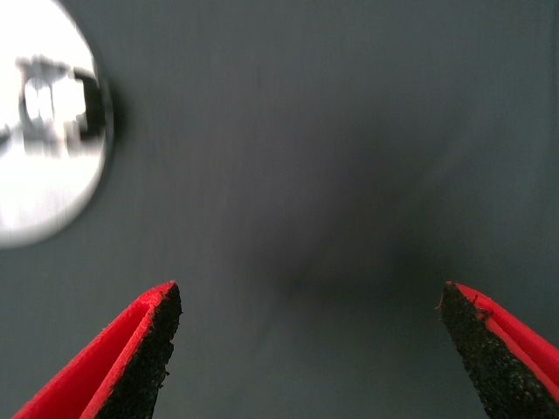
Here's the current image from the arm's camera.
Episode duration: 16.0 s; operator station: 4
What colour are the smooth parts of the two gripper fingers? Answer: The smooth parts of the gripper fingers are red.
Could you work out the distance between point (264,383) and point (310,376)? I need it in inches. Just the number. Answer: 1.2
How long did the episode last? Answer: 16.0 s
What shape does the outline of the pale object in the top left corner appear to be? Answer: Its visible outline is rounded, like part of a circle or oval.
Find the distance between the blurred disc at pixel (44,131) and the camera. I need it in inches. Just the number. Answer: 6.5
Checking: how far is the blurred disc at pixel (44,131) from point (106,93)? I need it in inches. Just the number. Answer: 1.4
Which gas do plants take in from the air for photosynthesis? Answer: Plants take in carbon dioxide for photosynthesis.
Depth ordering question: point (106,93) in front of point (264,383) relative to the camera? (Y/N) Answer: Y
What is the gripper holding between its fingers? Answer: Nothing
